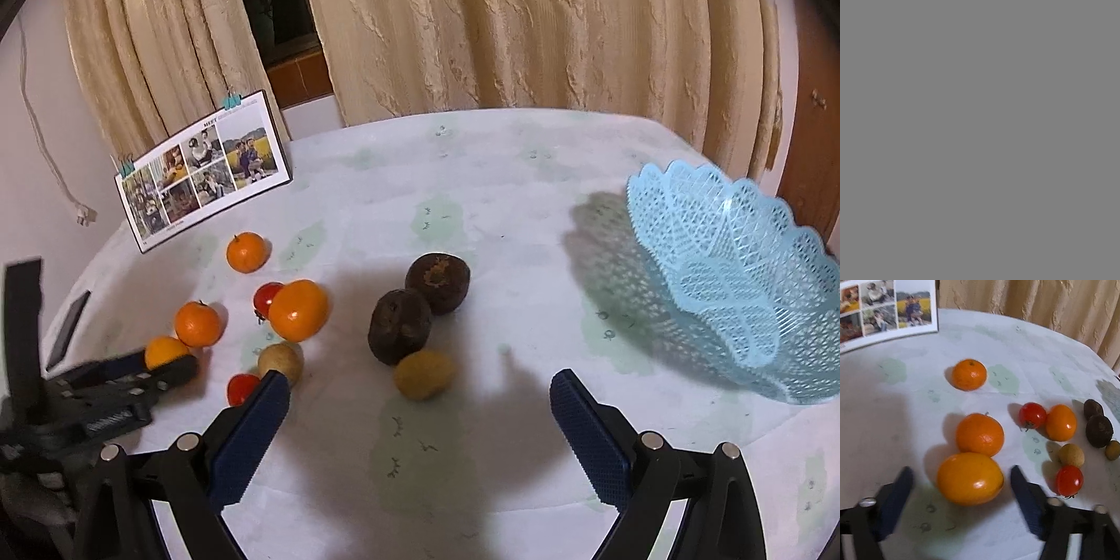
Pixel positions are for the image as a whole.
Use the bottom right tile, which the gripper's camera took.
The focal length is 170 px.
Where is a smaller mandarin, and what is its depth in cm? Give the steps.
Position in the image: (969, 374)
Edges: (951, 371), (986, 379)
Apparent size = sqrt((986 - 951)^2 + (379 - 371)^2) = 36 px
Real size ≈ 4.1 cm
Distance = focal length * real size / apparent size = 170 * 4.1 / 36 = 19.4 cm
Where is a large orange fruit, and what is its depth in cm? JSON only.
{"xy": [970, 478], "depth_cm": 9.7}
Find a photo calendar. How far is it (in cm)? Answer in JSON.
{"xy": [863, 315], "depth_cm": 21.7}
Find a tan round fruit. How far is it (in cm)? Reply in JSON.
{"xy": [1071, 455], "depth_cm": 13.2}
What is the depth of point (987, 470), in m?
0.102
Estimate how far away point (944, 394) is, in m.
0.188
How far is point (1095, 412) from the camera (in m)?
0.180
